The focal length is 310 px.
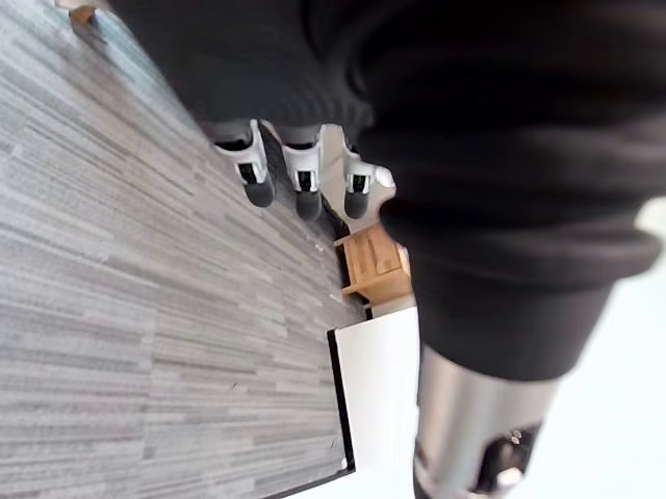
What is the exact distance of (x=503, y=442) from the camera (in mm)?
63

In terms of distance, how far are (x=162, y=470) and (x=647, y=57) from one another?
907mm

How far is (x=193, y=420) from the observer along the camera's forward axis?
77.8 centimetres

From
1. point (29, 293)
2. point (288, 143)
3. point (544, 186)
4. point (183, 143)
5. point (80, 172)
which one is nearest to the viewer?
point (544, 186)

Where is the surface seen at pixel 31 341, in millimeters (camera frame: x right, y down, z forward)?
(-558, 146, 563)

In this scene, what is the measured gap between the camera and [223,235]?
1.115 meters

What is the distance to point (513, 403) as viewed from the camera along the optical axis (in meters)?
0.061

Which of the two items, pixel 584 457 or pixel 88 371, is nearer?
pixel 88 371

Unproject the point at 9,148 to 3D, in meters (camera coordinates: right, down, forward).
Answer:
(-0.684, -0.232, 0.638)

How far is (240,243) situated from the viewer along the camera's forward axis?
119.0 centimetres

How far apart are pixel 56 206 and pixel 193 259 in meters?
0.341

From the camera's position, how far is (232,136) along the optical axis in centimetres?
12.9

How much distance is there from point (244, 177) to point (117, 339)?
0.731m

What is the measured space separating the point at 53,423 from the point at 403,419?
45.42 inches

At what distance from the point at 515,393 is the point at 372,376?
146.4cm

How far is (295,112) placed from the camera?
86 mm

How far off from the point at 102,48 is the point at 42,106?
35.8 cm

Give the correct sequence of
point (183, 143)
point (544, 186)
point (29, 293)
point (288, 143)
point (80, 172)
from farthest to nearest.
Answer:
point (183, 143) → point (80, 172) → point (29, 293) → point (288, 143) → point (544, 186)

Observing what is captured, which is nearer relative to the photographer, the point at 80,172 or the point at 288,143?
the point at 288,143

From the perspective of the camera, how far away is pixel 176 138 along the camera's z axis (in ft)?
3.566

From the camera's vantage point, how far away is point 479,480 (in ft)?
0.230

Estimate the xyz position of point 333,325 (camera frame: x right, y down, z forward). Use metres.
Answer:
(-0.040, 0.339, 1.620)
